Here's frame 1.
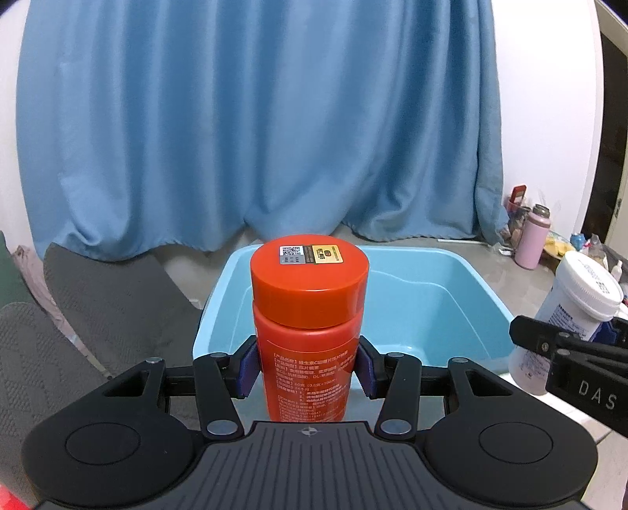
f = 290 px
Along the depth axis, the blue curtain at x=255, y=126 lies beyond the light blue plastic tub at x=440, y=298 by 0.318 m.
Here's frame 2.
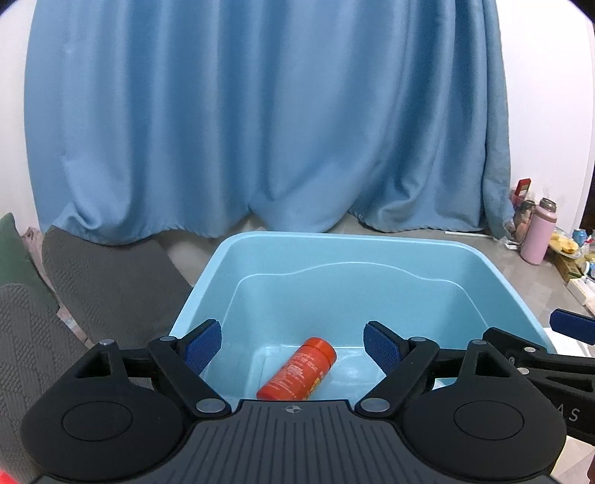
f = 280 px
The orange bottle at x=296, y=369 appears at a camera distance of 0.298 m.
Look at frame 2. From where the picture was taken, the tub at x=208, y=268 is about 0.264 m away.
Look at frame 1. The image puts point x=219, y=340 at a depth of 0.259 m.
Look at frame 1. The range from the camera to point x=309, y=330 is 0.099 m.
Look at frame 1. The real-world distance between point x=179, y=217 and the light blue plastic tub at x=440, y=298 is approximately 0.726 m.
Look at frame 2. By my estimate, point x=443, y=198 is 0.712 m from the camera.
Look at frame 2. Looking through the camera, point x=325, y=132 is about 0.622 m away.
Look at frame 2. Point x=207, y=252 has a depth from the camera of 0.912 m.
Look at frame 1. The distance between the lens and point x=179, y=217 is 0.797 m.
